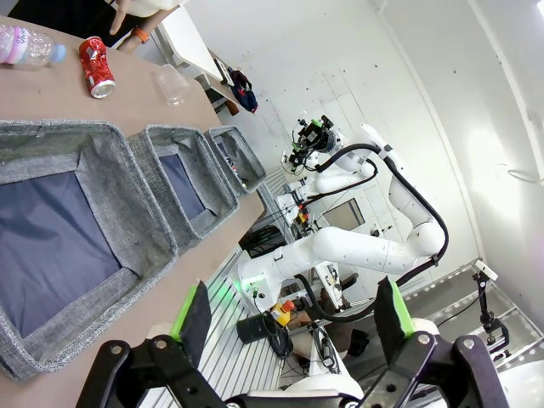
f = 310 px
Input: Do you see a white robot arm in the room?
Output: Yes, there is.
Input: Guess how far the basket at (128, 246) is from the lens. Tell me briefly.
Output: About 42.3cm from the camera.
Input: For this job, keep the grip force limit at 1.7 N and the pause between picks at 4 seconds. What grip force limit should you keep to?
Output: The grip force limit is 1.7 N.
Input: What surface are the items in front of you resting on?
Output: They are on a light brown tabletop.
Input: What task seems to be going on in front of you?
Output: It looks like drink containers are being set out to be sorted into fabric bins.
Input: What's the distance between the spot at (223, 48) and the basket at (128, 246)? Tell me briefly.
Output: 348.7cm or so.
